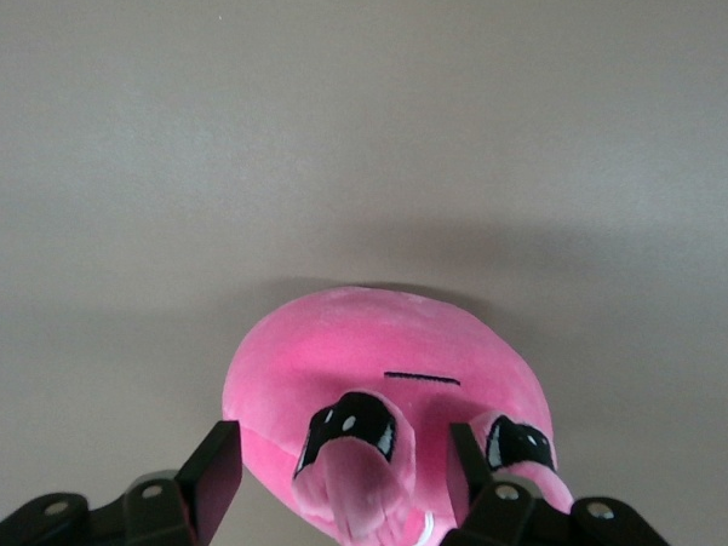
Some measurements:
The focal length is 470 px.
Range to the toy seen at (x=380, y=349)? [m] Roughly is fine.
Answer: About 0.21 meters.
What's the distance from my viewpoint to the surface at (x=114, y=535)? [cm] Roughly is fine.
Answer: About 10 centimeters.
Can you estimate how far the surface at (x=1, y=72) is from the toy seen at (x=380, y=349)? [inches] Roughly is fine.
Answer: About 12 inches.
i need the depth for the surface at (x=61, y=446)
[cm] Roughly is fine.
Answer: About 35 centimeters.
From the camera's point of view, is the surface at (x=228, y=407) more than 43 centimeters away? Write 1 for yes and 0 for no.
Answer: 0
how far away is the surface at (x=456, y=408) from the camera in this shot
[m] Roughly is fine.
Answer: About 0.20 meters.
